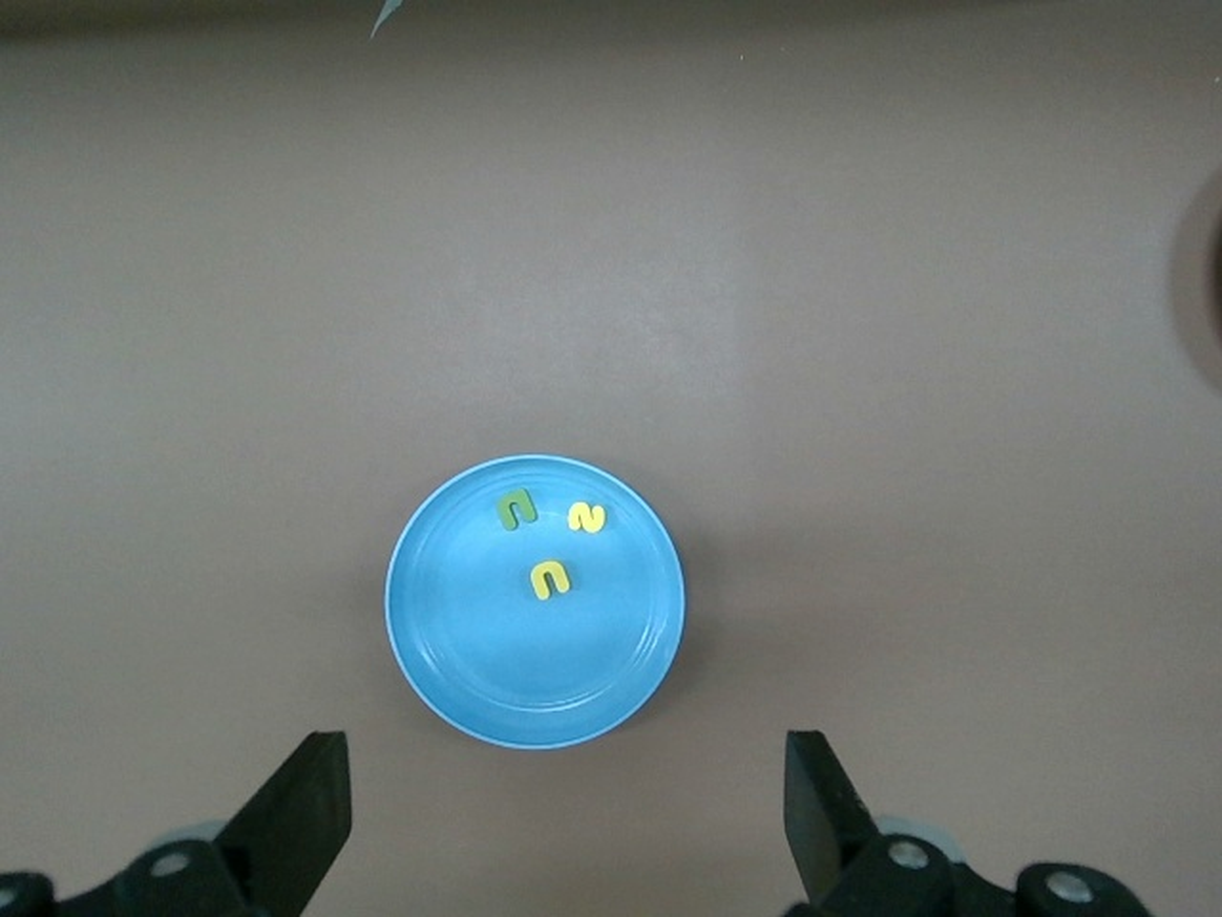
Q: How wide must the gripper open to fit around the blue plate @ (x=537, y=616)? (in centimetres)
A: The blue plate @ (x=537, y=616): about 19.7 cm.
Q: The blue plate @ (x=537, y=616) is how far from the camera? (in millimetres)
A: Somewhere near 511 mm.
